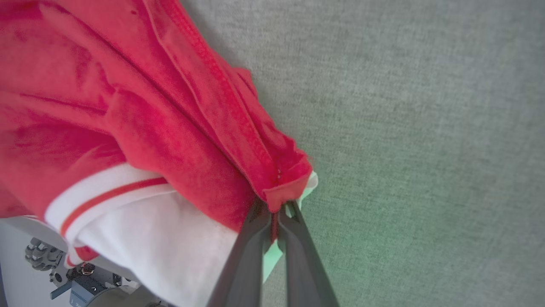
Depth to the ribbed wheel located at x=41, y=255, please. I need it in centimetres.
Its depth is about 39.4 cm.

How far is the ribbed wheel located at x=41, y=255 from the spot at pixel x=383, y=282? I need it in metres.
roughly 0.608 m

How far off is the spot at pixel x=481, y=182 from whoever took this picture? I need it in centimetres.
Somewhere near 8.6 cm.

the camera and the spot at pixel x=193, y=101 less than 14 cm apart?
Yes.

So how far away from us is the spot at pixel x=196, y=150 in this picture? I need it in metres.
I'd say 0.090 m.

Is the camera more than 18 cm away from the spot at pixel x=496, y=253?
No.

